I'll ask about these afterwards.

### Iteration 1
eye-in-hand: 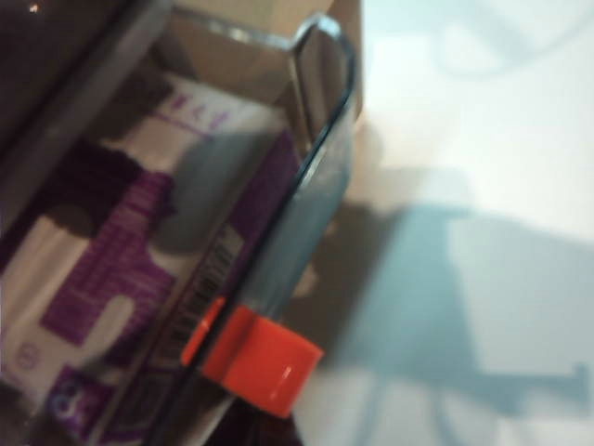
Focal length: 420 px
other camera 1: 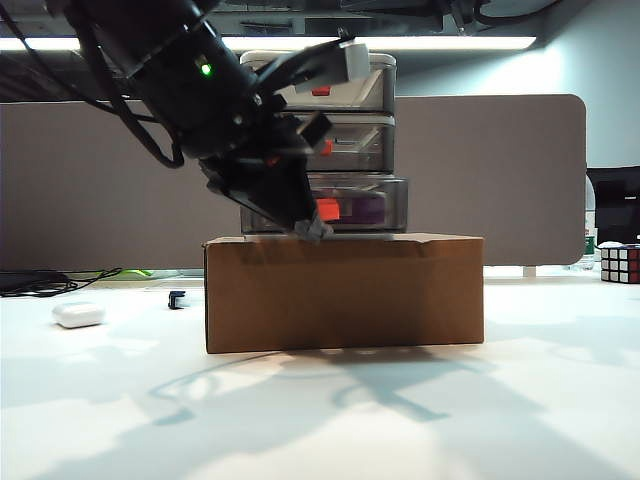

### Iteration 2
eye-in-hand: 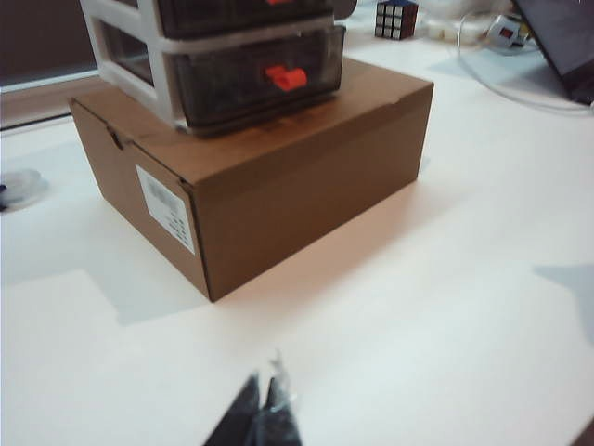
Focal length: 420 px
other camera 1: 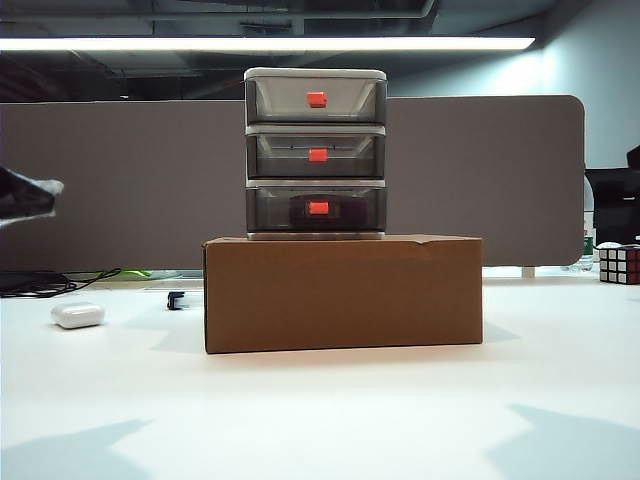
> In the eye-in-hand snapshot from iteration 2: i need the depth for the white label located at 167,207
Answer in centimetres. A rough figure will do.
26 cm
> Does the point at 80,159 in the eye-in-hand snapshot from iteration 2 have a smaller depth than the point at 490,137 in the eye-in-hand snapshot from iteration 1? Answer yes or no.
no
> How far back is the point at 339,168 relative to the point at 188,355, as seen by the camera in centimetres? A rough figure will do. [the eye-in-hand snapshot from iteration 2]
7 cm
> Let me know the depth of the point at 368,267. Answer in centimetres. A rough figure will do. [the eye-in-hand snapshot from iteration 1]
21 cm
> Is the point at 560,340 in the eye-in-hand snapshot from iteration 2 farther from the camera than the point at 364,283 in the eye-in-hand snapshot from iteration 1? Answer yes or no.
yes
